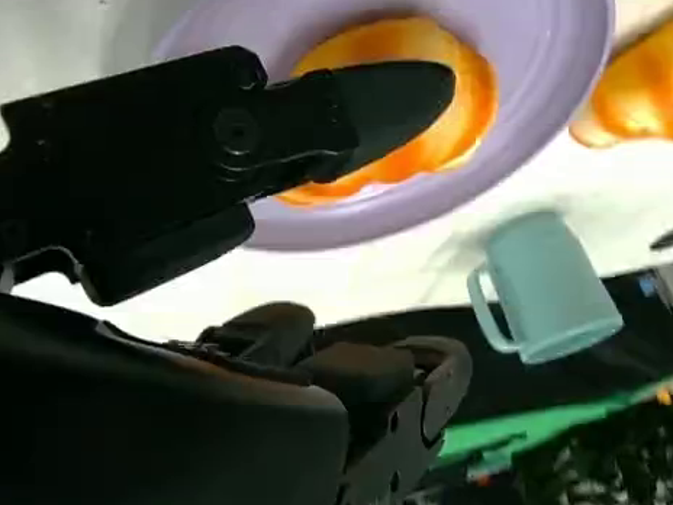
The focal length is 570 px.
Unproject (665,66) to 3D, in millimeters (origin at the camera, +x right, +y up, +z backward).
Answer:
(151, 86, -256)

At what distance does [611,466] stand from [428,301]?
3922 millimetres

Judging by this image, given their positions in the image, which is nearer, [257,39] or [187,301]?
[257,39]

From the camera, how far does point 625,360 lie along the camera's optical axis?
95.0cm

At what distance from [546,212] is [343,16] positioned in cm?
26.8

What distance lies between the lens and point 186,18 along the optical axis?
171 mm

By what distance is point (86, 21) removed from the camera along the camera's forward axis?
18.6 centimetres

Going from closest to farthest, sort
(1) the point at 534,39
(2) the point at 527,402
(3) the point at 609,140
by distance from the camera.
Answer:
(1) the point at 534,39
(3) the point at 609,140
(2) the point at 527,402

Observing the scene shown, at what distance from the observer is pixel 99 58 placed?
0.20 metres

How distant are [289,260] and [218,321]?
97mm

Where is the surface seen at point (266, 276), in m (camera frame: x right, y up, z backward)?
(-0.048, -0.017, -0.391)

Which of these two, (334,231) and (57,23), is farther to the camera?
(334,231)

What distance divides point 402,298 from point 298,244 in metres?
0.22

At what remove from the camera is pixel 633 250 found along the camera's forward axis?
569 mm

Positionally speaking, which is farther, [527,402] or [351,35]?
[527,402]

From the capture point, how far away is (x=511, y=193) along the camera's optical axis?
1.252ft

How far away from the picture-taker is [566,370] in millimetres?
913

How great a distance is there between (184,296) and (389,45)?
243 millimetres

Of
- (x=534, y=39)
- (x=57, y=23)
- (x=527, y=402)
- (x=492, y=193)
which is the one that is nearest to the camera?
(x=57, y=23)

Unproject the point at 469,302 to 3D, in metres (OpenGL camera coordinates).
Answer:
(0.134, -0.051, -0.570)

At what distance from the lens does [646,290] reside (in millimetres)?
1035

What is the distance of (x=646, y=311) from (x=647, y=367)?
11.2 cm

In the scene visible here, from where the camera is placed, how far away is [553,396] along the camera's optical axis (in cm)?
88.8
